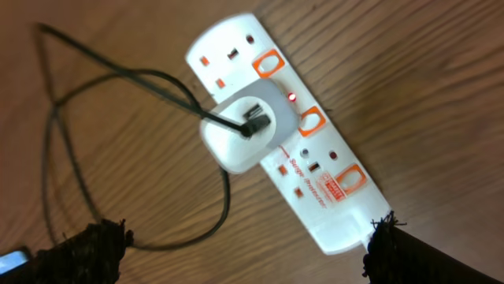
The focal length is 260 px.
gripper lateral delta to the socket located at (x=320, y=185): Right by 0.055 m
the socket located at (x=320, y=185) ahead of fingertips along the gripper's pointing direction: 0.097 m
